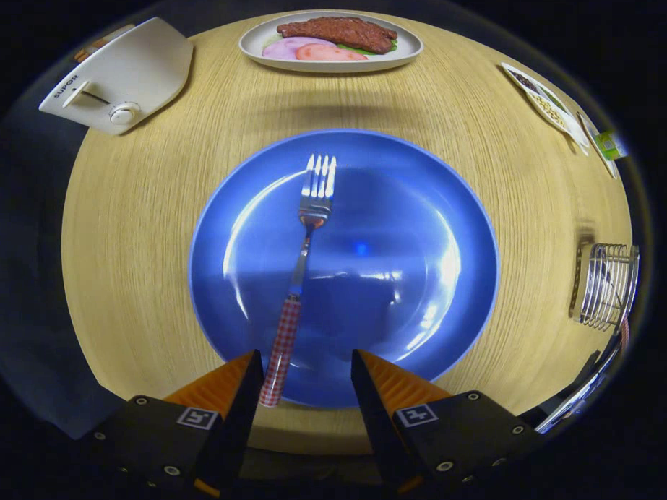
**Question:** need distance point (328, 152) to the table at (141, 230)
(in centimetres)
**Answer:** 19.0 centimetres

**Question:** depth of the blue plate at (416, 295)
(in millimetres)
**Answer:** 157 millimetres

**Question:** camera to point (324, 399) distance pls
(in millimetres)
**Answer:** 138 millimetres

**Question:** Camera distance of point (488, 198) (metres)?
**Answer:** 0.161 metres

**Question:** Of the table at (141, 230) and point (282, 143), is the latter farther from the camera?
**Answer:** no

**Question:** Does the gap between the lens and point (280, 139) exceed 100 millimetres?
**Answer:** yes

